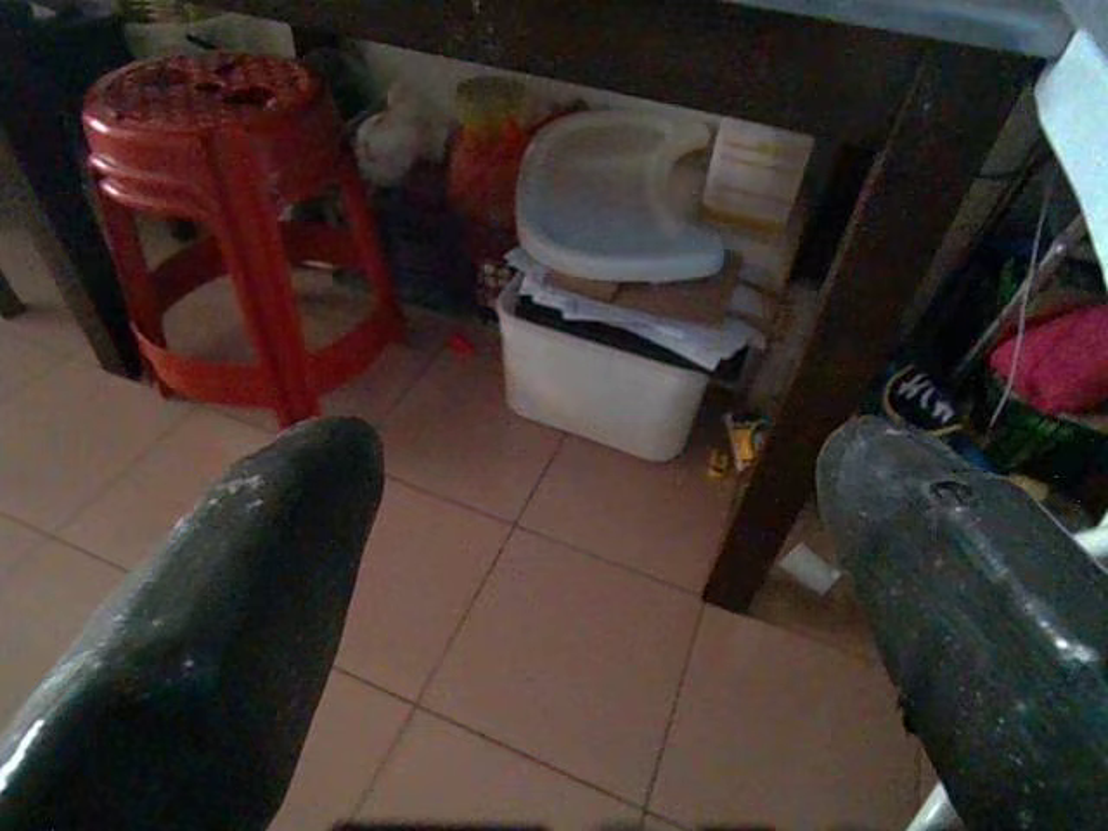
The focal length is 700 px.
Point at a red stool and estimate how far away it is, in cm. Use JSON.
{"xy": [217, 139], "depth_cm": 75.0}
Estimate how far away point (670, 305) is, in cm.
88.4
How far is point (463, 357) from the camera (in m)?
1.155
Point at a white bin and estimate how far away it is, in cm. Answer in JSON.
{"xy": [629, 402], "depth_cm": 94.3}
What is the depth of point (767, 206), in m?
0.967
